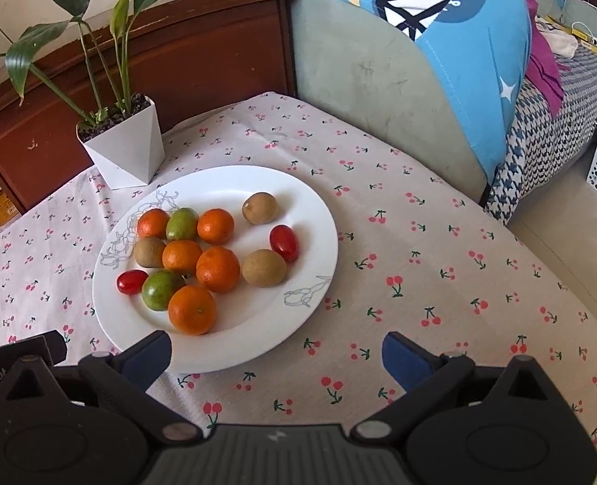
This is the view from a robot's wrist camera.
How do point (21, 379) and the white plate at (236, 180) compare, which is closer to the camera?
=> Point (21, 379)
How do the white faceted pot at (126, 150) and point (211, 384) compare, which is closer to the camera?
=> Point (211, 384)
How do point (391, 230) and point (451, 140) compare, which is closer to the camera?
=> Point (391, 230)
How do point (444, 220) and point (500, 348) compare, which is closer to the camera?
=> Point (500, 348)
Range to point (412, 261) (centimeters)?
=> Around 24.2 cm
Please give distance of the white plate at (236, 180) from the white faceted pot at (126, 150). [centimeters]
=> Around 12.6 cm
